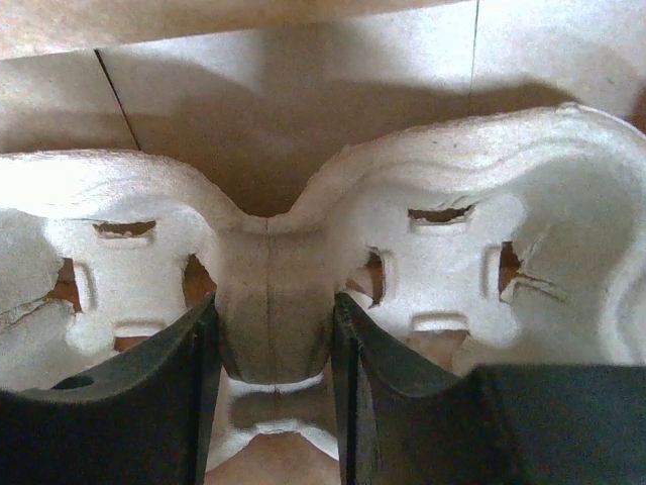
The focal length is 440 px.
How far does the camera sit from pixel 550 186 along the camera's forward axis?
129mm

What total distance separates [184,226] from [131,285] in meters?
0.032

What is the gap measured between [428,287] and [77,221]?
0.119 m

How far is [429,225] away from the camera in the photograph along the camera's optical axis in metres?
0.142

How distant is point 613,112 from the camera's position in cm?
13.9

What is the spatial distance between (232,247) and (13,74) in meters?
0.103

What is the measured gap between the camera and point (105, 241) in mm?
143

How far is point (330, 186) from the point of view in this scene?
0.116 meters

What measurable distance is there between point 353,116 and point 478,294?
0.074m

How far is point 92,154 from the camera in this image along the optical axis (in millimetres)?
109

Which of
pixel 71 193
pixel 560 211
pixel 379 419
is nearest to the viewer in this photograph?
pixel 379 419

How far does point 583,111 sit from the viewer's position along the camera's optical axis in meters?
0.118

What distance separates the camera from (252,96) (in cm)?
14.4

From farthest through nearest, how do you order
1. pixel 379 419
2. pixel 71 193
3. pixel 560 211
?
pixel 560 211 → pixel 71 193 → pixel 379 419

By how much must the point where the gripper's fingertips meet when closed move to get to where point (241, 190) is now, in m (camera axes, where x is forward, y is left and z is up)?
(0.018, 0.016, 0.039)

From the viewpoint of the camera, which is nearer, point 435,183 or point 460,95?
point 435,183

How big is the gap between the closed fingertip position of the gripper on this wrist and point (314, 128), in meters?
0.059

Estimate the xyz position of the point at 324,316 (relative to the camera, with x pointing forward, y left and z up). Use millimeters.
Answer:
(123, 0, -21)

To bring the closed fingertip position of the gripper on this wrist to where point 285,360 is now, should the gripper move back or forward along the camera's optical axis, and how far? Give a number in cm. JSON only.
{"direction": "back", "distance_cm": 2.5}

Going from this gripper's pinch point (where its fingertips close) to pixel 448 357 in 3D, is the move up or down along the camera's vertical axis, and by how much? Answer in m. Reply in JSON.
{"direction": "down", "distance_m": 0.023}

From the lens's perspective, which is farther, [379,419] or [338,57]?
[338,57]

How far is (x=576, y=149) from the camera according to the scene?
0.386ft

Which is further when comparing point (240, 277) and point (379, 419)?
point (240, 277)

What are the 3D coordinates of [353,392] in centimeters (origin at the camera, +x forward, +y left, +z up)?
(8.5, -0.6, -2.9)

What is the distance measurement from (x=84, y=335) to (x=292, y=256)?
9.2 centimetres

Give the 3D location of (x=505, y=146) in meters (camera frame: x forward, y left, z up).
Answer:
(0.116, -0.047, 0.025)

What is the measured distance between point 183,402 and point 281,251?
0.049 m
